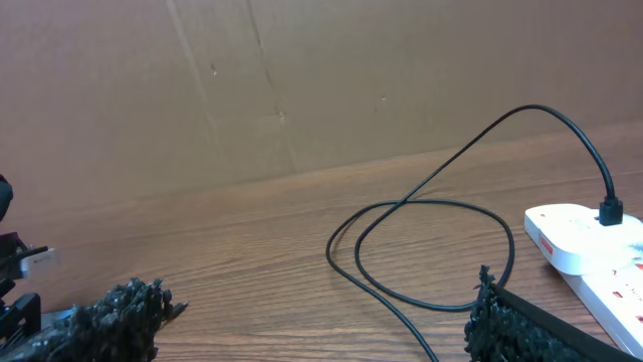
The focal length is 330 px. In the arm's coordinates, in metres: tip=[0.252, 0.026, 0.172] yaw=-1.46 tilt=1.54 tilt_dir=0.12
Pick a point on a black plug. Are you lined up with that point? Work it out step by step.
Black plug: at (610, 209)
Where the gripper would land if lowered vertically: below the image
Error right in the image ≈ 0.209 m
Error up in the image ≈ 0.151 m
Image right, in the arm's axes = (cos(yaw), sin(yaw)) = (cos(-1.46), sin(-1.46)) = (0.111, -0.994)
Image up, in the arm's axes = (-sin(yaw), cos(yaw)) = (0.994, 0.111)
Move = error right * image right + error up * image up = 0.209 * (0.111, -0.994) + 0.151 * (0.994, 0.111) = (0.173, -0.191) m
Target = tip + move = (0.252, 0.026) + (0.173, -0.191) = (0.425, -0.165) m
Distance to move = sqrt(0.173^2 + (-0.191)^2) = 0.258 m
Lined up (within 0.02 m)? 0.258 >= 0.02, so no
